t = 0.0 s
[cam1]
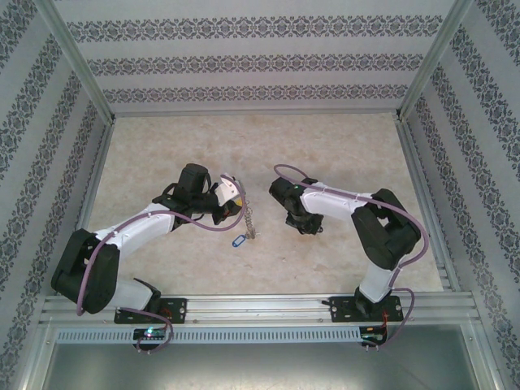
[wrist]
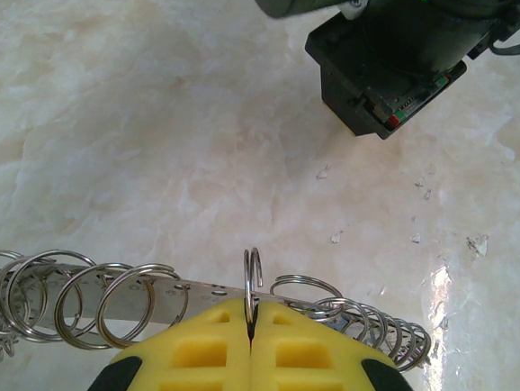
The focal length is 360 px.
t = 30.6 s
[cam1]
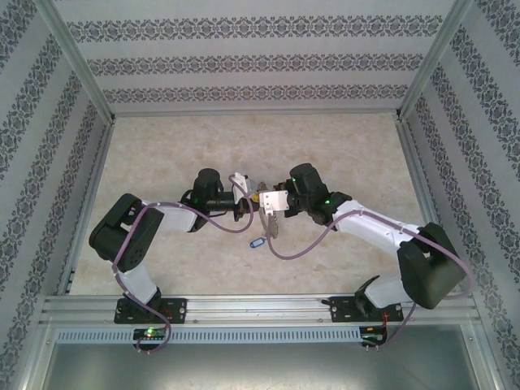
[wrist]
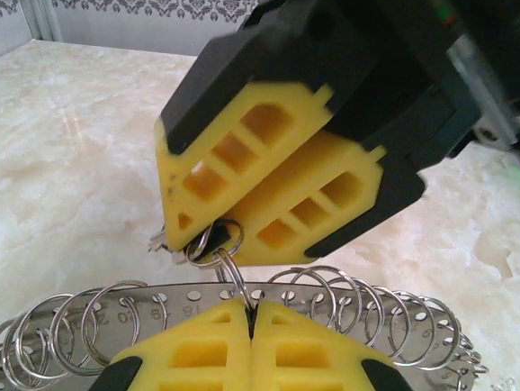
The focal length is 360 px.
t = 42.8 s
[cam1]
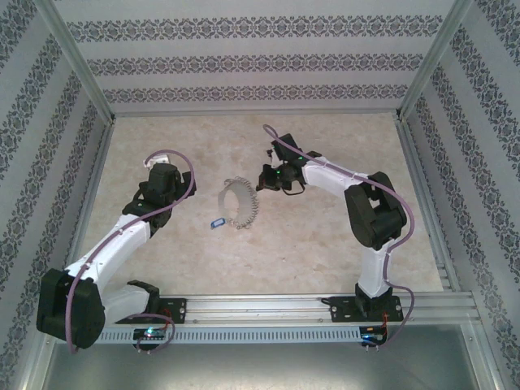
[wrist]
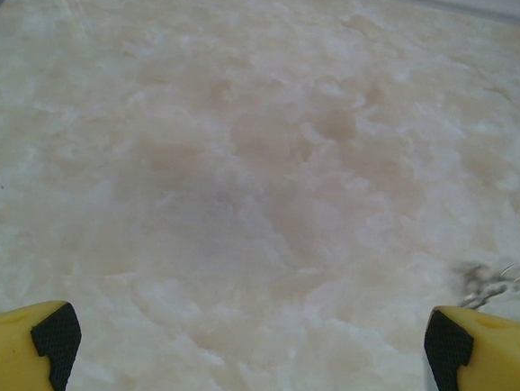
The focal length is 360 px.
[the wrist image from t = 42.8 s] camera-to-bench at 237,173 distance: 28.5 cm
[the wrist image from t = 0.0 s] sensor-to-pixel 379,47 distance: 17.8 cm
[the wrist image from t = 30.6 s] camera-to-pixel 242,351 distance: 6.7 cm
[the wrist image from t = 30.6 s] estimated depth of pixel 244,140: 8.4 cm
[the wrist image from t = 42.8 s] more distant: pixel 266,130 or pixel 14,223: pixel 266,130
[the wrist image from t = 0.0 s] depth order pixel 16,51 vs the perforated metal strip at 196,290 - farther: pixel 16,51
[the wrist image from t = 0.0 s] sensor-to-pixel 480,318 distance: 21.8 cm
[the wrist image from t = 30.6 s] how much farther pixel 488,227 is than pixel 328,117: 22.1 cm
